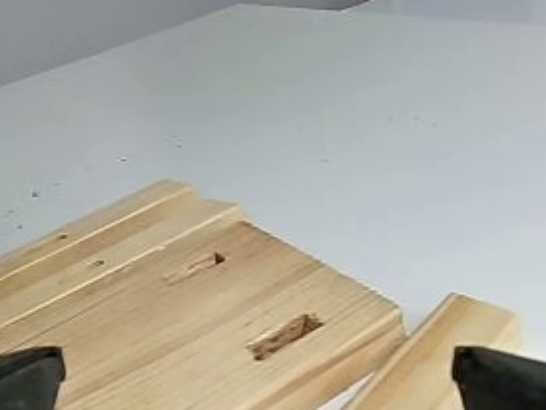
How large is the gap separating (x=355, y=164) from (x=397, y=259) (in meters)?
0.139

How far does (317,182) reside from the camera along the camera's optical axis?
0.455 meters

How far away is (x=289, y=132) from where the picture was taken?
21.63 inches

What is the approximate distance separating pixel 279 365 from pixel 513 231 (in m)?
0.174

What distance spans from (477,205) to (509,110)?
15.1 cm

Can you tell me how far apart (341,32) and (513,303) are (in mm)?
575

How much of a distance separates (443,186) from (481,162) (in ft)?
0.133

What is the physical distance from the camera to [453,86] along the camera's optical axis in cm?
57.0

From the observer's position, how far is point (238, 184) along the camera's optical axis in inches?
18.84

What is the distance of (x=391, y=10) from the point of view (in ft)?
2.812

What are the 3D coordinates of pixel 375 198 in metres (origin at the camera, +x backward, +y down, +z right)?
(-0.416, -0.004, 0.069)

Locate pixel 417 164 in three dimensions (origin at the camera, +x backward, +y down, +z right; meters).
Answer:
(-0.449, -0.028, 0.104)

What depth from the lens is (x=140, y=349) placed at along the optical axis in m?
0.279

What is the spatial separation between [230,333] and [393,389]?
0.085 metres

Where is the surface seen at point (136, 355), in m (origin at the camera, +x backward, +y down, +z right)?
(-0.274, 0.069, -0.064)

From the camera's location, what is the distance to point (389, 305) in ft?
0.884

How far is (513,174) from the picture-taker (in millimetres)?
406

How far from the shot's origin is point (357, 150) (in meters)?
0.491
